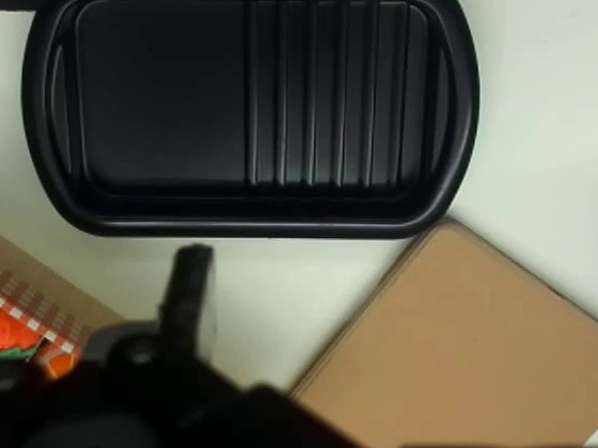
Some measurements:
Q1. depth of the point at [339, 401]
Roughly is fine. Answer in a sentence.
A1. The camera is 52 cm from the point at [339, 401].

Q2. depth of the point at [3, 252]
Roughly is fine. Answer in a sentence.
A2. The camera is 46 cm from the point at [3, 252].

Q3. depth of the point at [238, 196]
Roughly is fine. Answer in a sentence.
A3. The camera is 48 cm from the point at [238, 196].

